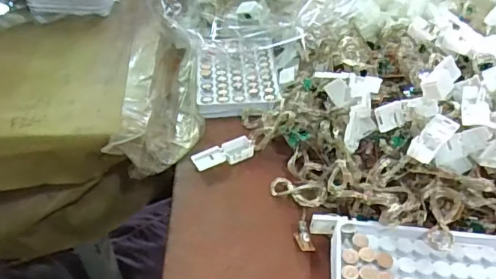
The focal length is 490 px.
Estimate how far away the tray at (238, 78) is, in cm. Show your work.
Edge pixels: (196, 80), (278, 80)
Actual size ≈ 9.0 cm
Size in the image = 278 - 196 = 82 px
Distance = focal length · actual size / size in the image = 490 · 9.0 / 82 = 53.8 cm
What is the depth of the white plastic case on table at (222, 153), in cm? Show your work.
Edge pixels: (195, 166), (254, 143)
Actual size ≈ 5.9 cm
Size in the image = √((254 - 195)² + (166 - 143)²) = 63 px
Distance = focal length · actual size / size in the image = 490 · 5.9 / 63 = 45.9 cm
